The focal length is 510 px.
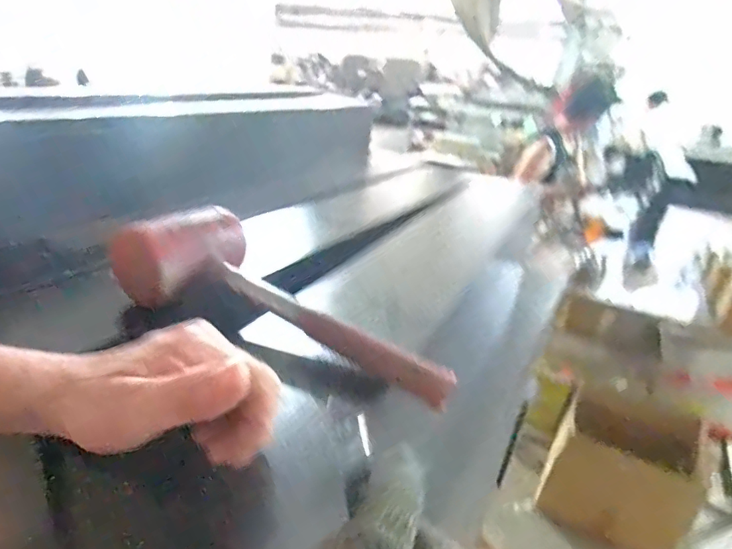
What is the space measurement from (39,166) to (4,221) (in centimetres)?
8.5

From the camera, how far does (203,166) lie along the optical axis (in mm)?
752

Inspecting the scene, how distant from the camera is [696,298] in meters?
1.919

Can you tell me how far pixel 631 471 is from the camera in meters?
2.136

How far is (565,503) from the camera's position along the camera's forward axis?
7.116 ft

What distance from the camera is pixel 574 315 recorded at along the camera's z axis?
2.752 metres

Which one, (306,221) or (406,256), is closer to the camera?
(306,221)

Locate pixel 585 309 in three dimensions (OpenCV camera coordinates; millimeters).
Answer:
(1056, 194, 2723)

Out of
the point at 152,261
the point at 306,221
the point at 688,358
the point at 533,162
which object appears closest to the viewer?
the point at 152,261

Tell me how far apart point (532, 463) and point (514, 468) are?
0.076 m

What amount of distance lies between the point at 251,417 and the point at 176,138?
576 millimetres

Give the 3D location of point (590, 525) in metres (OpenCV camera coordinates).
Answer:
(0.865, 0.997, 2.060)

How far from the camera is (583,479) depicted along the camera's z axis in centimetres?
220.0

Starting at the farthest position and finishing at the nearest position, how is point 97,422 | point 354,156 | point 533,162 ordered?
point 533,162, point 354,156, point 97,422

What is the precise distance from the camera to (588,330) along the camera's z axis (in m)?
2.728

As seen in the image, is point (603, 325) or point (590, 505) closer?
point (590, 505)

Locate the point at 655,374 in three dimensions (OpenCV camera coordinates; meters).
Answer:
(1.308, 0.483, 2.553)

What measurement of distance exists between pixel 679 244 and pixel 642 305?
2.605 ft

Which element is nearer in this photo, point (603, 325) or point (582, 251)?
point (582, 251)

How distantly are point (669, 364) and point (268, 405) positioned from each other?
274.4cm

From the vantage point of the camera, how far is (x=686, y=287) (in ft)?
6.461

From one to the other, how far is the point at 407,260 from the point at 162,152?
0.683m

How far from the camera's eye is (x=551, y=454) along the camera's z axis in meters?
2.173
